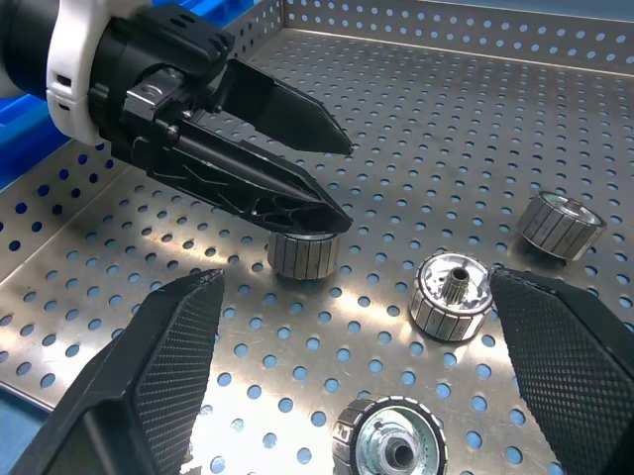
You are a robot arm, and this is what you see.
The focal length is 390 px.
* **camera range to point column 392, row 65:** 15 inches
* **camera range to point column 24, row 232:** 9 inches
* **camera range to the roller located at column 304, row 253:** 8 inches
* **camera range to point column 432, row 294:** 7 inches
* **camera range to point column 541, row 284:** 3 inches
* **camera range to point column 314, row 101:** 8 inches
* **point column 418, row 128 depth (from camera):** 12 inches
